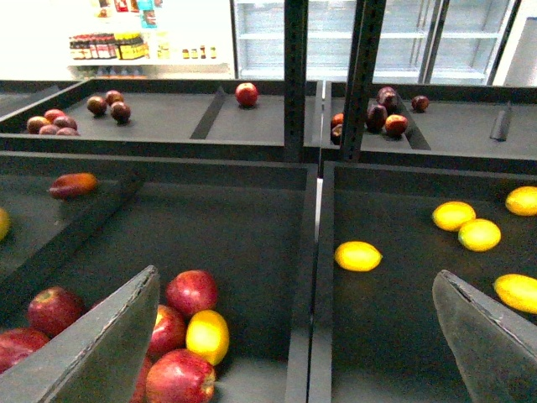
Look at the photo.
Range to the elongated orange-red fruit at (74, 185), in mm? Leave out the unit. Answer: 863
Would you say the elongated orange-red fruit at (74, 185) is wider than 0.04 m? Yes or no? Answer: Yes
